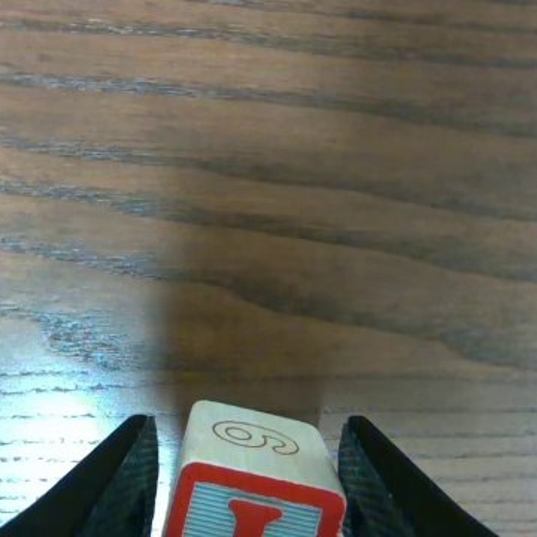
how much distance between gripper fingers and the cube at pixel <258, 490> approx. 1.5 centimeters
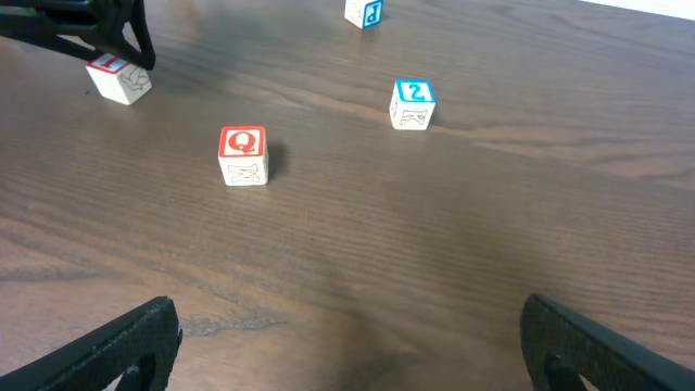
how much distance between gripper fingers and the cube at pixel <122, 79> approx. 28.8 centimeters
